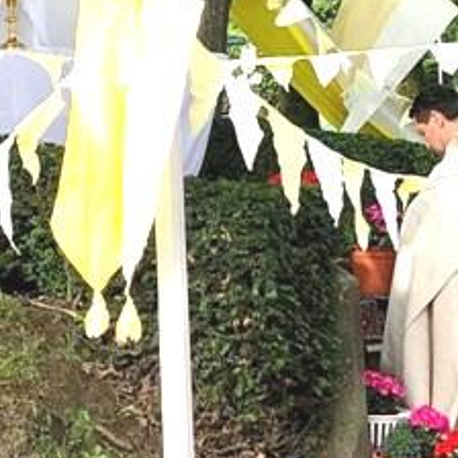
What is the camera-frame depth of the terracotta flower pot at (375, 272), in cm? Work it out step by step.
Edge pixels: (372, 247), (372, 297)
Actual span across the view ≈ 27.7 cm
Span in the image = 297 - 247 = 50 px
Focal length ≈ 1470 px
Depth = focal length × actual span / span in the image = 1470 × 27.7 / 50 = 814.4 cm
